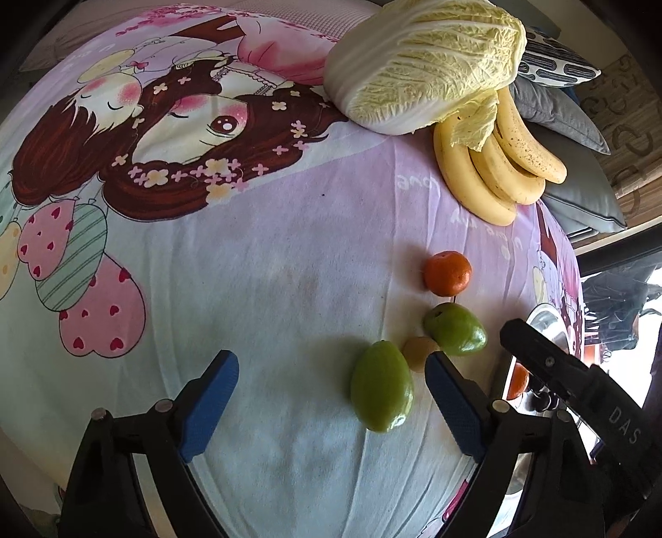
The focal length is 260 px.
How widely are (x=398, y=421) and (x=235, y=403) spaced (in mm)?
88

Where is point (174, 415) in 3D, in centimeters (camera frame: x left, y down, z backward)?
(5.0, 4.2, -6.3)

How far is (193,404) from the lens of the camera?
0.070 meters

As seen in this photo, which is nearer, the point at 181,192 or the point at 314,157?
the point at 181,192

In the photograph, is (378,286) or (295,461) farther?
(378,286)

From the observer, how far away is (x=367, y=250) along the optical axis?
6.52 inches

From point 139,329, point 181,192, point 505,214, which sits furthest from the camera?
point 505,214

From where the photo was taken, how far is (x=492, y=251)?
223 millimetres

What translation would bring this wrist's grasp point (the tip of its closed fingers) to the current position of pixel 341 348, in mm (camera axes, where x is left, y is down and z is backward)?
(-7, 3, -16)

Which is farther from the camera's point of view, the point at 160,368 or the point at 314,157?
the point at 314,157

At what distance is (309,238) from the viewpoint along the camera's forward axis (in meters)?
0.153

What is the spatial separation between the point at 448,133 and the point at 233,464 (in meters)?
0.290

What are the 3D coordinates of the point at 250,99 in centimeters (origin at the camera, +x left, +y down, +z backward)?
(6.4, -14.9, -15.7)

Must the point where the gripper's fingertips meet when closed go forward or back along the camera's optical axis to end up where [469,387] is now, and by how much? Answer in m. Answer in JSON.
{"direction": "back", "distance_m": 0.054}

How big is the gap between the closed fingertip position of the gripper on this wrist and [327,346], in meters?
0.013

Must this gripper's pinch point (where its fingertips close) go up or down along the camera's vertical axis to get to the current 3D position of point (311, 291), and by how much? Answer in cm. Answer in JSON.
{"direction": "up", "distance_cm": 3.0}

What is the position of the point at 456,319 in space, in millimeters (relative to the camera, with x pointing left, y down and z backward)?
(-85, 24, -155)

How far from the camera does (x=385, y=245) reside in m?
0.172

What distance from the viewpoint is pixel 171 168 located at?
0.424 feet

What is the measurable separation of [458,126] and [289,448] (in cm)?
24.2

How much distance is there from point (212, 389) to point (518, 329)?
0.149 metres

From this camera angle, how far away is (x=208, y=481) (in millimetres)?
99

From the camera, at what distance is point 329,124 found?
18.3 cm

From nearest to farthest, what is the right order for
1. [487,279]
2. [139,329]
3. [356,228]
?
[139,329] < [356,228] < [487,279]

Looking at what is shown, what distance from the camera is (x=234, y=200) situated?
5.53 inches

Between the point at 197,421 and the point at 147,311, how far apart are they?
0.250ft

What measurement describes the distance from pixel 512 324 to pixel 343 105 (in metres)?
0.201
